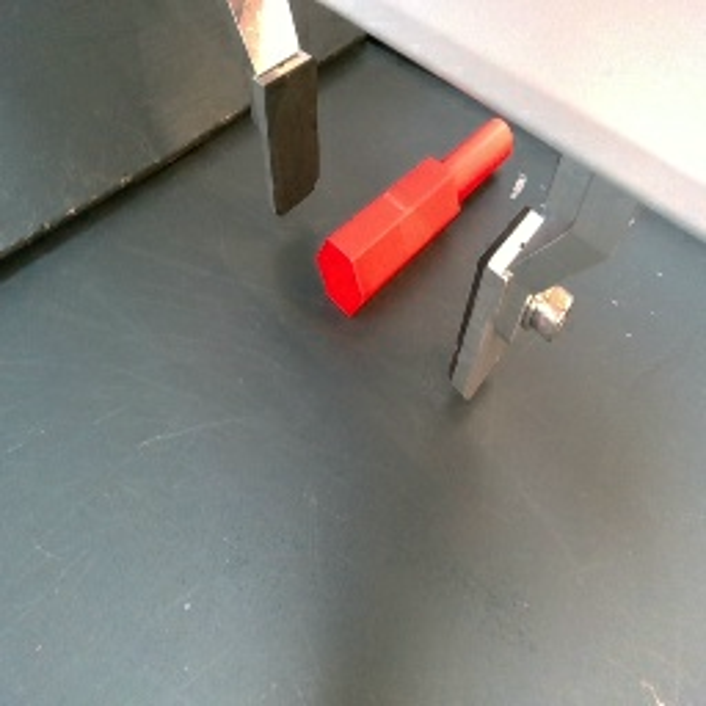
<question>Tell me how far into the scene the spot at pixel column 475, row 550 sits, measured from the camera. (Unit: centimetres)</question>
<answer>11.3cm.</answer>
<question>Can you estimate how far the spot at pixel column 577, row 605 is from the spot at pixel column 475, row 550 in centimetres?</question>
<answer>2.6cm.</answer>
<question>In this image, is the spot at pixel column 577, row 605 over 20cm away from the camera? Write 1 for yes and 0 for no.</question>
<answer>0</answer>
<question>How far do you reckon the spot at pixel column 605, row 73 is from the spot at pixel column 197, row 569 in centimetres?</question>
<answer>11.4cm.</answer>
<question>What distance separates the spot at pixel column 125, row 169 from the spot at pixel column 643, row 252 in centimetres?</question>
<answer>21.2cm.</answer>
